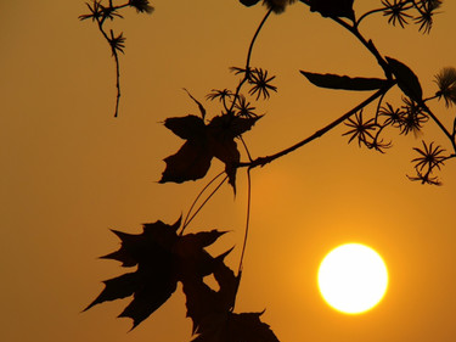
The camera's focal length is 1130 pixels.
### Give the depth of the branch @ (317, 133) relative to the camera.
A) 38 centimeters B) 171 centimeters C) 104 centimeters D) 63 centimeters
D

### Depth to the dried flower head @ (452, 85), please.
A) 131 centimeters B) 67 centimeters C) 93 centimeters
B

